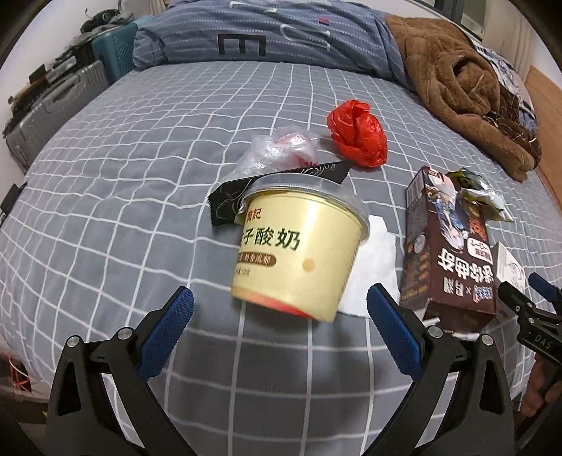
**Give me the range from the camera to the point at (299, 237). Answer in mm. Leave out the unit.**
104

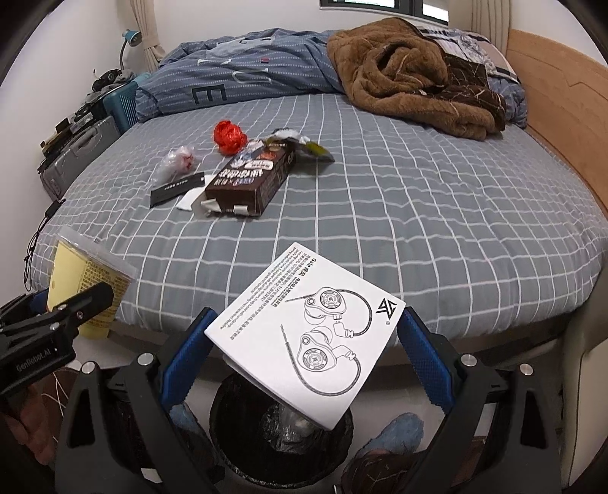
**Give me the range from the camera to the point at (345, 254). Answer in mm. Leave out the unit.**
268

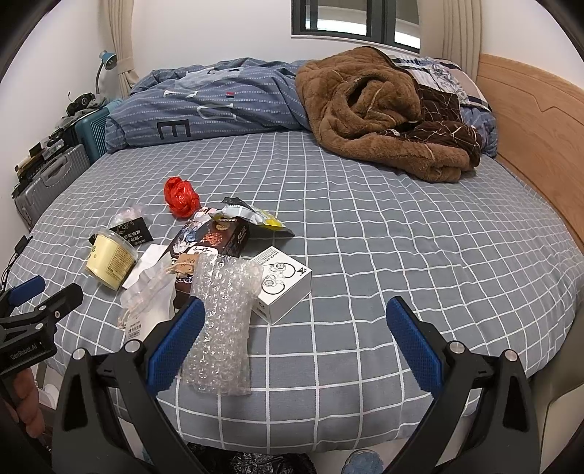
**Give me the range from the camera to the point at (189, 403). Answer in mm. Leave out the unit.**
168

